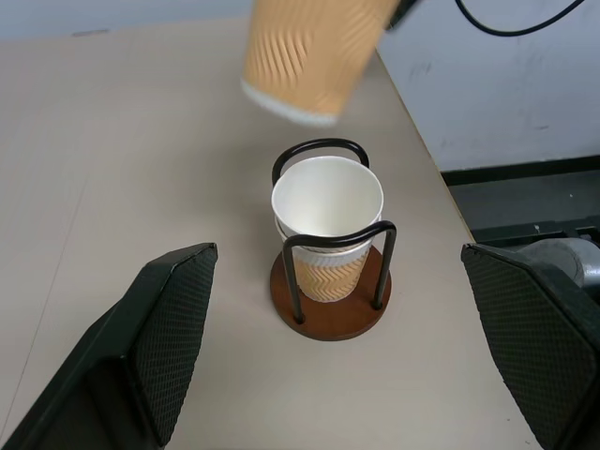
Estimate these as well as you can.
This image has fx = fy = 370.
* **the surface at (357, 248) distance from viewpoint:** 23.1 centimeters.
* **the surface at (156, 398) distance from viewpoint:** 6.7 centimeters.
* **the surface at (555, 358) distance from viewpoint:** 6.6 centimeters.
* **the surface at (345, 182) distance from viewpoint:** 26.5 centimeters.
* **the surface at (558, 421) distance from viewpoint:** 6.6 centimeters.
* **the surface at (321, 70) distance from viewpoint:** 17.9 centimeters.
